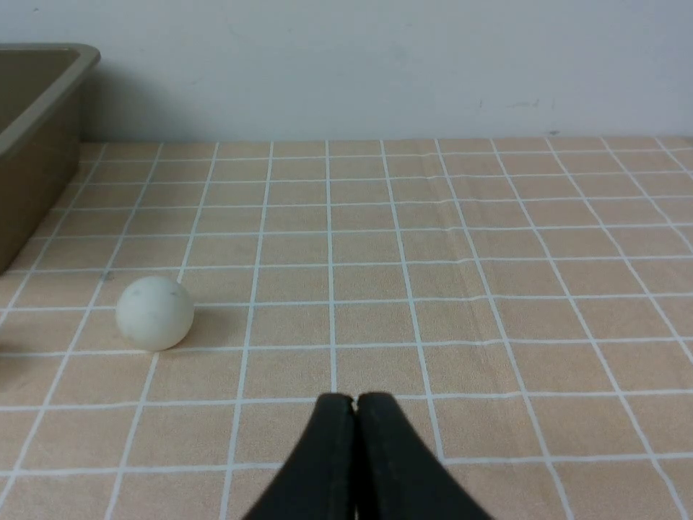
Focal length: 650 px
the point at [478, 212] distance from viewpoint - 0.48 meters
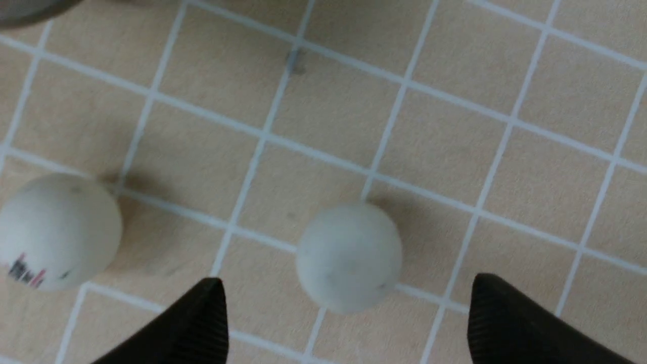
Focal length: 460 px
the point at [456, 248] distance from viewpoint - 0.20 meters
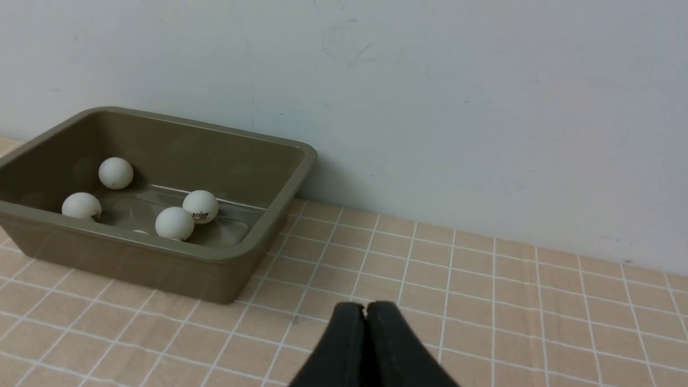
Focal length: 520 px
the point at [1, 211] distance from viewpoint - 0.47 meters
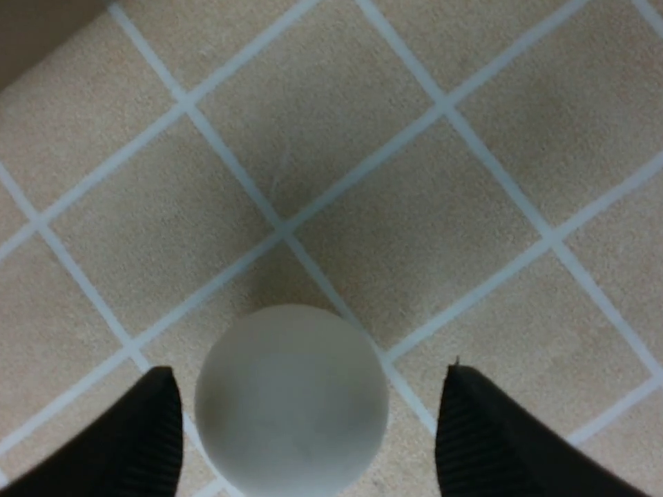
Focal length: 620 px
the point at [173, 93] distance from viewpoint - 0.15 meters
